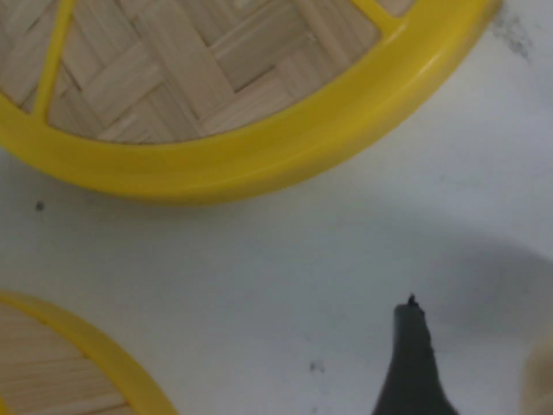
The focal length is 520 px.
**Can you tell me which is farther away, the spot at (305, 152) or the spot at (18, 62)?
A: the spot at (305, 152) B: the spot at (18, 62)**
B

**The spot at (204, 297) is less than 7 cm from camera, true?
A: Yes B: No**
B

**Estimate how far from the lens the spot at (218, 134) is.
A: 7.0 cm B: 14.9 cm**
B

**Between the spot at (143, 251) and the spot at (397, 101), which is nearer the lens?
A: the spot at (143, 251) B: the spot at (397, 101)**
B

